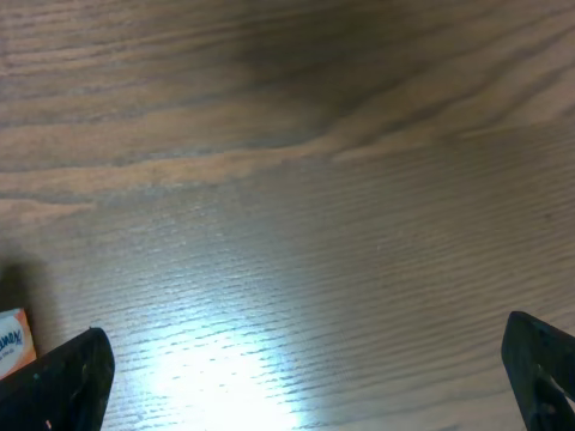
Query: Depth of the spot at 431,369 from the viewer (millimetres)?
Result: around 244 millimetres
Query: Depth of the spot at 85,105 from the viewer (millimetres)?
Result: around 219 millimetres
Query: Depth of the spot at 261,50 from the viewer (millimetres)?
Result: around 222 millimetres
Query: Depth of the spot at 44,50 from the viewer (millimetres)?
Result: around 215 millimetres
Query: Depth of the spot at 495,131 from the viewer (millimetres)?
Result: around 233 millimetres
